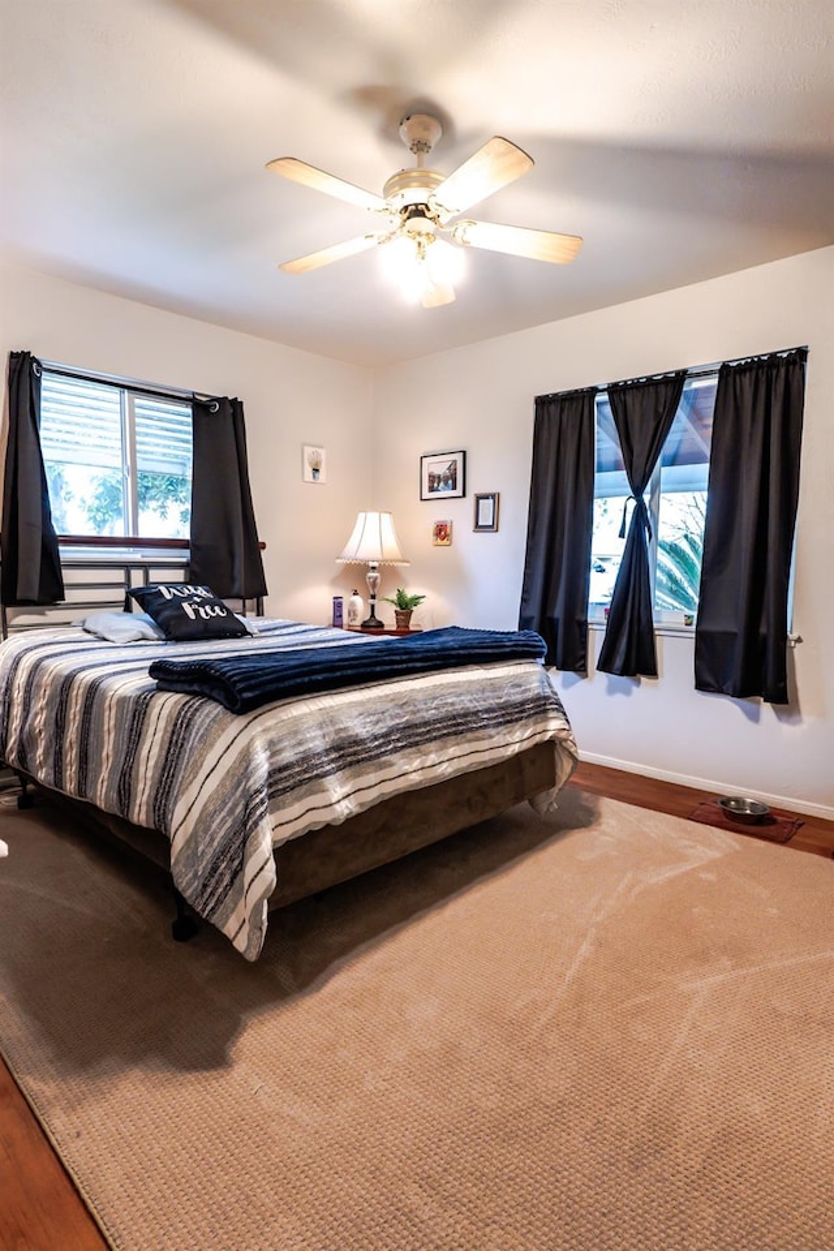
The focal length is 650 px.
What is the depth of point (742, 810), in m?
3.01
